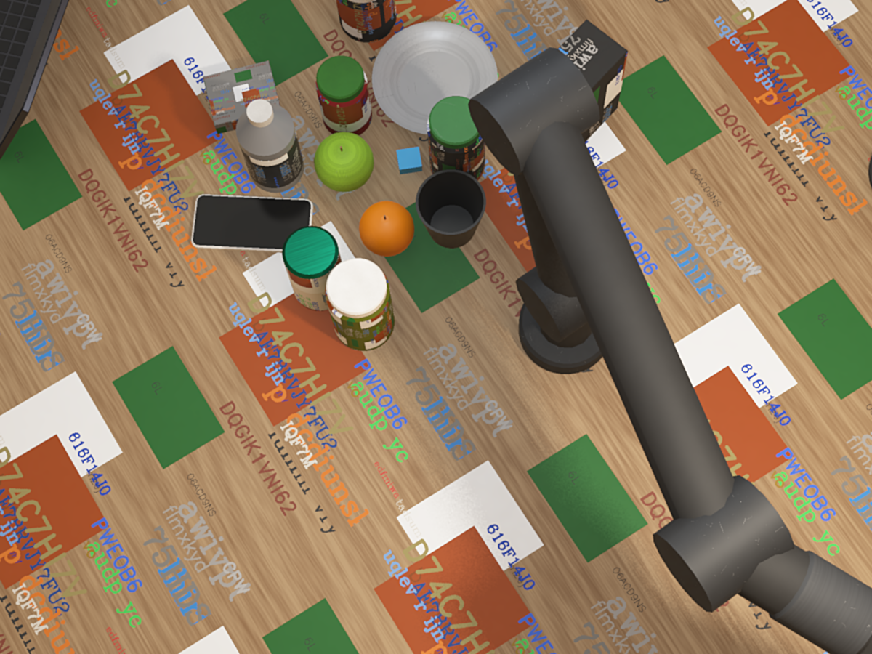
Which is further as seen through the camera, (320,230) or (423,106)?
(423,106)

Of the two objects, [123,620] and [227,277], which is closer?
[123,620]

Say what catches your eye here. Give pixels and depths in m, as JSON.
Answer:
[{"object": "jar", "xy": [455, 138], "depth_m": 1.852}, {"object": "block", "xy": [409, 160], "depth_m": 1.973}]

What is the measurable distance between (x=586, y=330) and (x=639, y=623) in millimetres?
340

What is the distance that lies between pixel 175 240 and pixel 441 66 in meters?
0.405

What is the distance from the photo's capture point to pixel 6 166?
200.3 centimetres

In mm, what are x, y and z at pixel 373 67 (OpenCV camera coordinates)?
(-79, -331, 2011)

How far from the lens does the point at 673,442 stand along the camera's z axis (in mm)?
1408

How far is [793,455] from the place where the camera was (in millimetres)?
1858

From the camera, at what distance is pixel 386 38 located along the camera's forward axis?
2044 mm

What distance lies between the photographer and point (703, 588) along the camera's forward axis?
1.375 metres

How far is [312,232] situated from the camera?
1.832 metres

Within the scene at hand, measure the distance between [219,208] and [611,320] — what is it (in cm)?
69.9

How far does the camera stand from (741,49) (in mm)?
2025

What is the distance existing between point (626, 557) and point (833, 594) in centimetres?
45.2

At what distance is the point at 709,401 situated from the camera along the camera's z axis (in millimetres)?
1881

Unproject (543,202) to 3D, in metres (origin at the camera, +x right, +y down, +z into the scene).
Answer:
(0.100, -0.116, 1.468)
